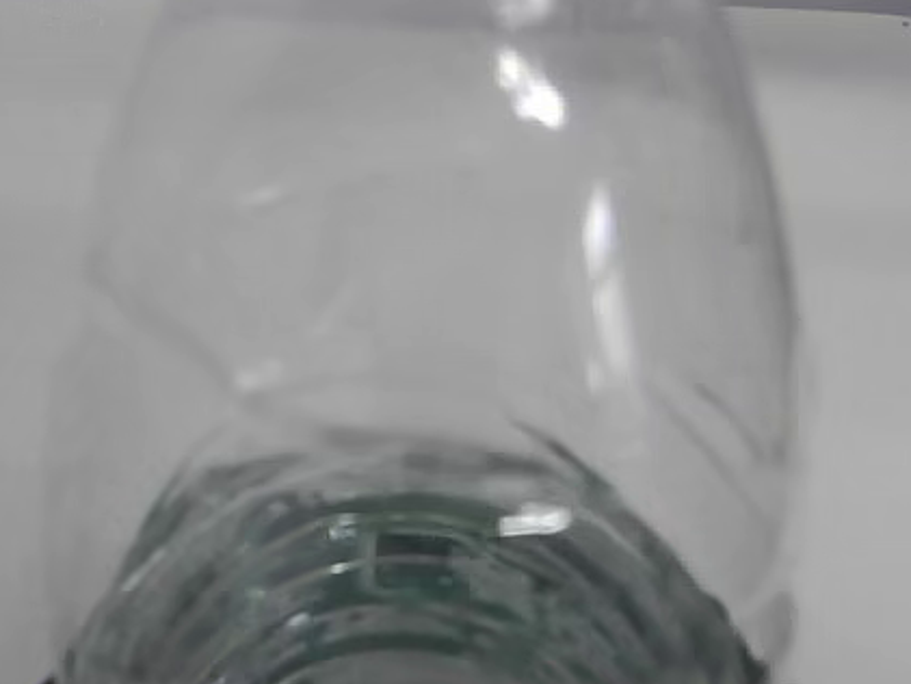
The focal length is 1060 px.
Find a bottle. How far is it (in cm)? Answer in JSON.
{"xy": [427, 442], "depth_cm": 27.9}
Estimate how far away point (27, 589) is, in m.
0.232
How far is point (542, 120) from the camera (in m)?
0.453
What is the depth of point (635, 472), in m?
0.276
